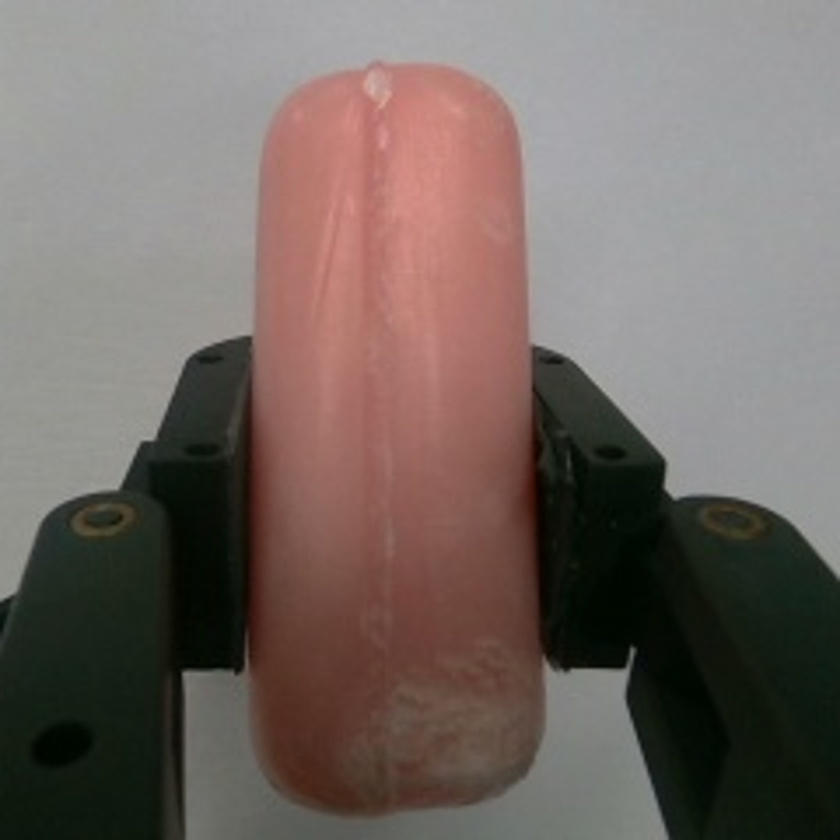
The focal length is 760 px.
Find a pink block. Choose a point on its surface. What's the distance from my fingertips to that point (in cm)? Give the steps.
Where the fingertips would meet: at (359, 387), depth ~ 10.8 cm
Pink block: at (393, 649), depth ~ 7.9 cm
Forward = object depth - fingertip depth = 7.9 - 10.8 = -2.9 cm
Right of the fingertips ~ 0.2 cm
Down from the fingertips ~ 2.8 cm
Total distance = sqrt(forward**2 + right**2 + down**2) = sqrt((-2.9)**2 + 0.2**2 + 2.8**2) = 4.0 cm
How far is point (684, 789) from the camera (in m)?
0.070
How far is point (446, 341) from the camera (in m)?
0.083
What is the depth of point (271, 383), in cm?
8.7
